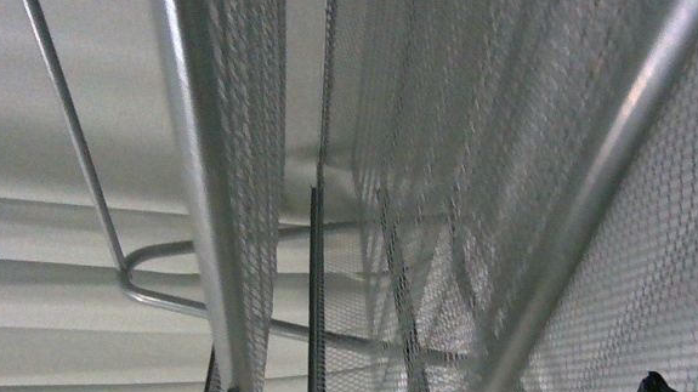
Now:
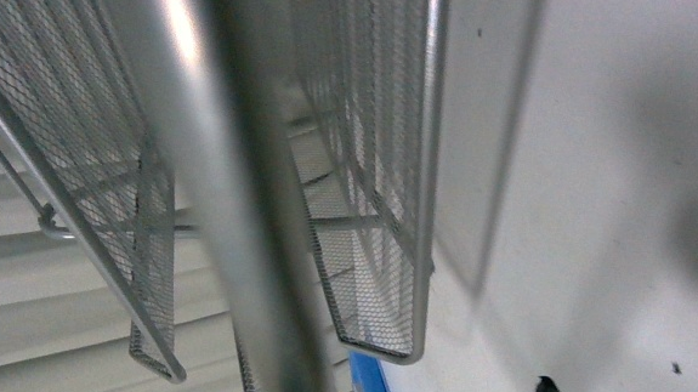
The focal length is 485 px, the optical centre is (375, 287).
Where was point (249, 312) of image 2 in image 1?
moved
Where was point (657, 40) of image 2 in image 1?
out of view
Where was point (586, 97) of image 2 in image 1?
out of view
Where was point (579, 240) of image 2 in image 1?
out of view
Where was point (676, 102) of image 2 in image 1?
out of view
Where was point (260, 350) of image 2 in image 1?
moved
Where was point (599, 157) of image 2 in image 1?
out of view
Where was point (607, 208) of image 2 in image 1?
out of view
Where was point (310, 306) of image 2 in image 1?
on the gripper
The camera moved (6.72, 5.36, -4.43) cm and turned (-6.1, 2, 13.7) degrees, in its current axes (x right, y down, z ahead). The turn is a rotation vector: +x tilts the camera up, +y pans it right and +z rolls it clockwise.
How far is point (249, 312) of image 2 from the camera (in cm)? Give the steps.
In image 1: it moved, so can't triangulate
Estimated depth ~ 6.1 cm
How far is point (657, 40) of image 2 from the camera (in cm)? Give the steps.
In image 1: out of view, so can't triangulate
Estimated depth ~ 11.2 cm
